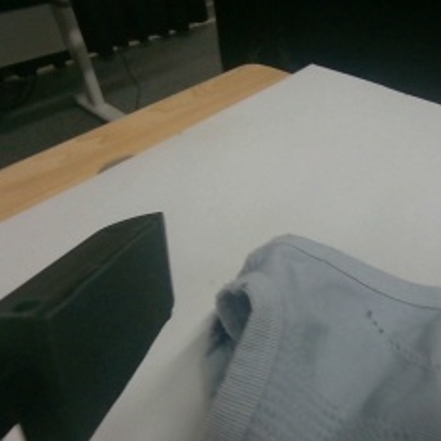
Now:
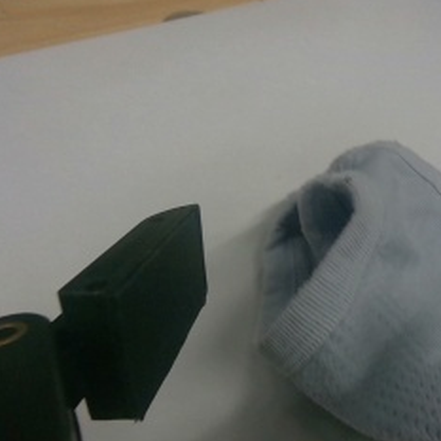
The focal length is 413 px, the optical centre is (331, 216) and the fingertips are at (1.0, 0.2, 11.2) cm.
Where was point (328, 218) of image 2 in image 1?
[238, 319]
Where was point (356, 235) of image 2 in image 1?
[257, 330]
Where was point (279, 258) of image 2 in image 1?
[219, 359]
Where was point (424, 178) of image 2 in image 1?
[318, 258]
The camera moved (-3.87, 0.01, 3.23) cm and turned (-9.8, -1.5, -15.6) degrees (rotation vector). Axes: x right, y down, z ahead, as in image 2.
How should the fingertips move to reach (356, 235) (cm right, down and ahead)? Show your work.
In image 1: (257, 330)
Lens distortion: small
With the camera's turn undone = (257, 330) rotated by (9.8, 1.5, 15.6) degrees = (252, 236)
Disparity in x = 252 − 356 = -104 px
Pixels from centre = 252 − 331 = -79 px
Depth = (focal length × move right − pixels from centre × move ahead) ÷ disparity = (413 × (-3.87) − (-79) × 3.23) ÷ (-104) = (-1598.31 − (-255.17)) ÷ (-104) = -1343.14 ÷ (-104) = 12.9 cm
Right of the camera = (x − centre x) × depth ÷ focal length = (356 − 331) × 12.9 ÷ 413 = 0.8 cm
Down from the camera = (y − centre y) × depth ÷ focal length = (235 − 216) × 12.9 ÷ 413 = 0.6 cm
From the fingertips = (right, down, depth) − fingertips = (0.8, 0.6, 12.9) − (1.0, 0.2, 11.2) = (-0.2, 0.4, 1.7) cm
If I closed now, would that point be between the fingertips? no
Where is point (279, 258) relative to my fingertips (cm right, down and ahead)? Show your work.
In image 1: (219, 359)
Lens distortion: small
With the camera's turn undone = (219, 359) rotated by (9.8, 1.5, 15.6) degrees = (211, 252)
Disparity in x = 211 − 279 = -68 px
Pixels from centre = 211 − 331 = -120 px
Depth = (focal length × move right − pixels from centre × move ahead) ÷ disparity = (413 × (-3.87) − (-120) × 3.23) ÷ (-68) = (-1598.31 − (-387.6)) ÷ (-68) = -1210.71 ÷ (-68) = 17.8 cm
Right of the camera = (x − centre x) × depth ÷ focal length = (279 − 331) × 17.8 ÷ 413 = -2.2 cm
Down from the camera = (y − centre y) × depth ÷ focal length = (258 − 216) × 17.8 ÷ 413 = 1.8 cm
From the fingertips = (right, down, depth) − fingertips = (-2.2, 1.8, 17.8) − (1.0, 0.2, 11.2) = (-3.2, 1.6, 6.6) cm
If I closed now, would that point be between the fingertips? no
